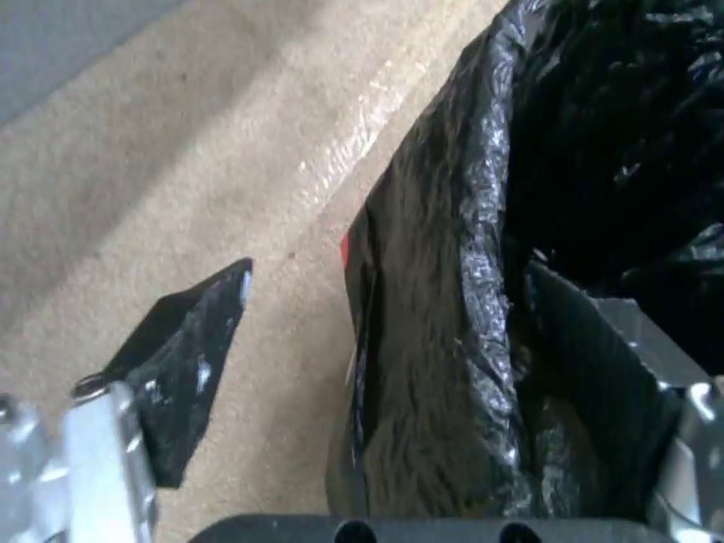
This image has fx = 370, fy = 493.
Query: Tell me the distance from the viewpoint to the surface at (168, 24). Measure in mm.
Result: It's 359 mm away.
Query: Tell me the distance from the viewpoint to the surface at (84, 65). Measure in mm.
Result: It's 327 mm away.
Query: Tell me the distance from the viewpoint to the surface at (294, 177). Measure in mm.
Result: It's 356 mm away.
Query: Tell me the distance from the viewpoint to the surface at (380, 156). Measure in mm.
Result: It's 388 mm away.
Query: Tell me the distance from the viewpoint to the surface at (175, 508). Measure in mm.
Result: It's 269 mm away.
Query: Tell me the distance from the viewpoint to the surface at (142, 152). Measure in mm.
Result: It's 324 mm away.
Query: How far from the camera would you say the surface at (159, 75) is, in mm?
Result: Looks like 343 mm.
